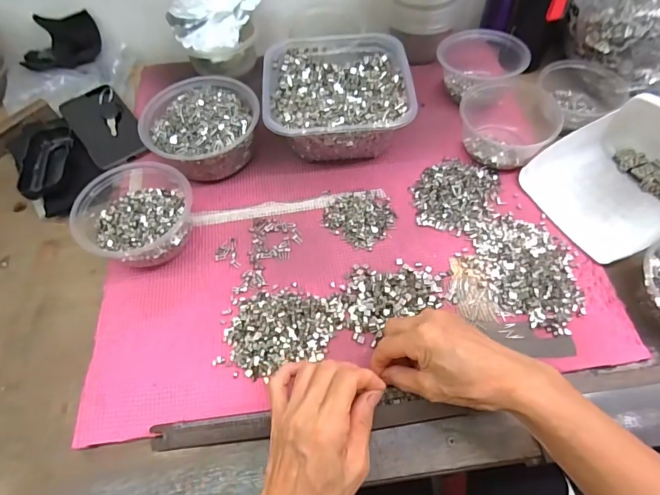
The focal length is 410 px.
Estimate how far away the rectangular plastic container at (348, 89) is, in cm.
52.4
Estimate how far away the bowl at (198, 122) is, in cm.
50.7
